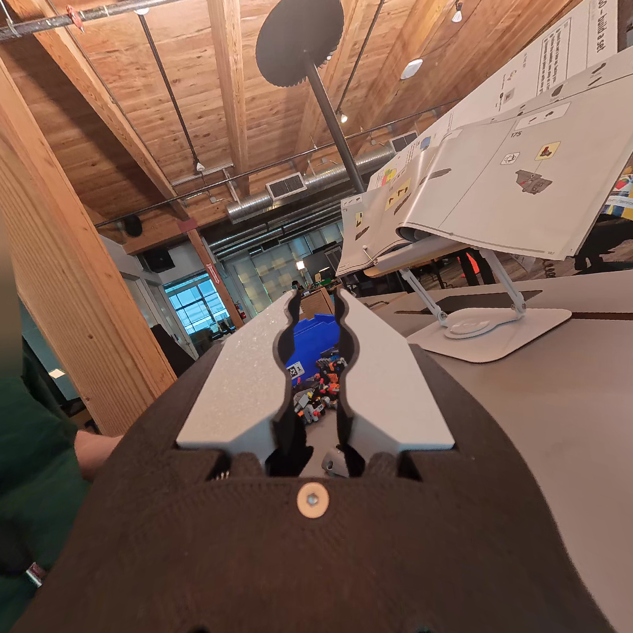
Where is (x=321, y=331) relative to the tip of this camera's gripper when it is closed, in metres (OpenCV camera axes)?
(0.010, 0.049, 0.438)

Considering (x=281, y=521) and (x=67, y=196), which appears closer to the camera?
(x=281, y=521)

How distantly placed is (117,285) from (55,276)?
0.135 m

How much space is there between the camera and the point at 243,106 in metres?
2.985

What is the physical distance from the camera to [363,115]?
4.798 metres

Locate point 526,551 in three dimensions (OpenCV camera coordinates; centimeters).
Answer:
(3.7, 4.1, 4.7)

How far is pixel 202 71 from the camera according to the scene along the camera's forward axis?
281.0 cm

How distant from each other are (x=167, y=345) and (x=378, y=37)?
4.548m

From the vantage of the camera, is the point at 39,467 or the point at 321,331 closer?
the point at 39,467

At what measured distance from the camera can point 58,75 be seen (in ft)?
7.390

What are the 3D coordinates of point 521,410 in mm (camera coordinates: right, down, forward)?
(194, 90, 252)

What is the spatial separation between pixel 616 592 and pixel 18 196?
111.9 centimetres

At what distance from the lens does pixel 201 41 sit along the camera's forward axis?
2.518m

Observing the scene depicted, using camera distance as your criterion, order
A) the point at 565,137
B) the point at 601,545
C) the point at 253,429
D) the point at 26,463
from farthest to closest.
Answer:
1. the point at 565,137
2. the point at 26,463
3. the point at 601,545
4. the point at 253,429

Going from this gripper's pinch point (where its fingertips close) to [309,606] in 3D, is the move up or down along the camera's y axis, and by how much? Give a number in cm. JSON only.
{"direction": "down", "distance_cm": 5.6}

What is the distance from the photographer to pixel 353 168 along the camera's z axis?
1.207 m

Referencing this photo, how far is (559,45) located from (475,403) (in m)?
0.526

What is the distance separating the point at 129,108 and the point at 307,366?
3.814m

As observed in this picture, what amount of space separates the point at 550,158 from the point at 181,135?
14.465 feet

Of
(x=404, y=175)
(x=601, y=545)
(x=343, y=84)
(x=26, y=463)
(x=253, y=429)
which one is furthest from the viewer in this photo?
(x=343, y=84)

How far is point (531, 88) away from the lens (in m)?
0.352

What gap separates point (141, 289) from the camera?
4.833 metres

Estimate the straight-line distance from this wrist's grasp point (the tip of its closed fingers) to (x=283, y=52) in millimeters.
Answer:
1486

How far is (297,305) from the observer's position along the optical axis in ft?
0.425

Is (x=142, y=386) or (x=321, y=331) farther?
(x=142, y=386)

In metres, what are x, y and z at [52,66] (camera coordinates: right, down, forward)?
(-2.160, -2.052, 2.177)

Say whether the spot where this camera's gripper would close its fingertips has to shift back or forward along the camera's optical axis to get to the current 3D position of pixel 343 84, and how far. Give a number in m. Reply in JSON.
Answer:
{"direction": "forward", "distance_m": 3.833}
